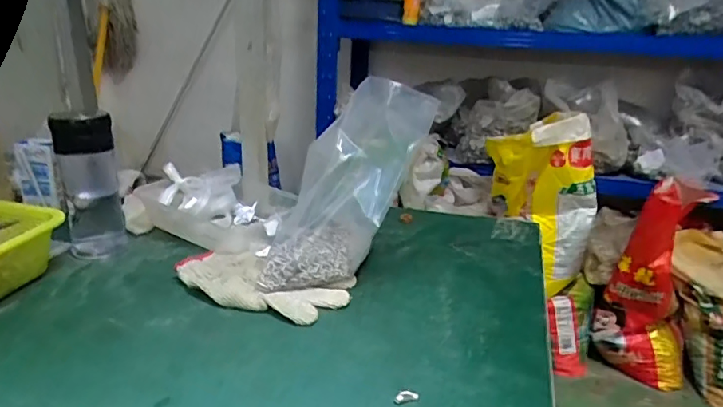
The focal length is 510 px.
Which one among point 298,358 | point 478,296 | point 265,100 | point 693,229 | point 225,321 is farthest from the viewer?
point 693,229

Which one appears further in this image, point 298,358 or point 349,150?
point 349,150

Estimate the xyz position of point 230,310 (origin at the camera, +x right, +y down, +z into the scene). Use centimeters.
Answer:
(-14.3, 11.6, 55.3)

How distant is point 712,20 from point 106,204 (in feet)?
5.968

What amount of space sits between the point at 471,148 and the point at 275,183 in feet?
3.505

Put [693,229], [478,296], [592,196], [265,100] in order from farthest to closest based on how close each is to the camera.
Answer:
[693,229], [592,196], [265,100], [478,296]

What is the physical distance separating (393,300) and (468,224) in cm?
27.3

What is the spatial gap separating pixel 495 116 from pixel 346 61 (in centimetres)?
64.7

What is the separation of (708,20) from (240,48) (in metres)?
1.574

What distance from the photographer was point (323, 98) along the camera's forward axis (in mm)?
2064

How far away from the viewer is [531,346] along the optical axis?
50.7 cm

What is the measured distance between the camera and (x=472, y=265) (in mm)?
669

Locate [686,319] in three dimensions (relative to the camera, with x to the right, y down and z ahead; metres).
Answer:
(1.065, 0.380, 1.665)

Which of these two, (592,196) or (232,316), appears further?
(592,196)

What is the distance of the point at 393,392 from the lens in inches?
17.12

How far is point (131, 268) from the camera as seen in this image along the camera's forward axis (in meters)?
0.635

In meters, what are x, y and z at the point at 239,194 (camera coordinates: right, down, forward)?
(-0.206, -0.015, 0.856)

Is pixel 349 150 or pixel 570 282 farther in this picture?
pixel 570 282

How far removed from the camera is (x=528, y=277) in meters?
0.651

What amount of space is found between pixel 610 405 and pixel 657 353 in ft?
0.778

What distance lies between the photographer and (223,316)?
1.787ft

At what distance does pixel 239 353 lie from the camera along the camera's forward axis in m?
0.490

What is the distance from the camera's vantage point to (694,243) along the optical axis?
5.869 feet
